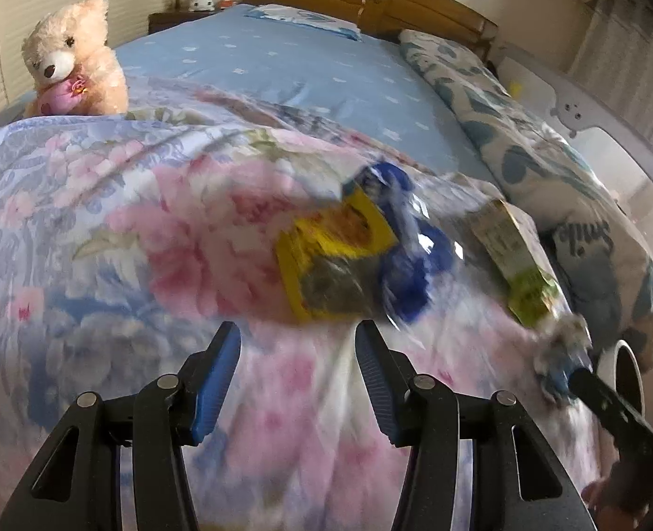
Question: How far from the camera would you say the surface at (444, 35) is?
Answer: About 142.4cm.

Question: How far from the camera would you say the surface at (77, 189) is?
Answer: About 15.5cm.

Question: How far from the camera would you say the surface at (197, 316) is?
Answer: About 14.0cm.

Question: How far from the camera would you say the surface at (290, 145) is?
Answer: About 25.5cm.

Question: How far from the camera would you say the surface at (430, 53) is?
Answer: About 120.5cm.

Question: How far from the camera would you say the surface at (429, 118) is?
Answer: About 68.7cm.

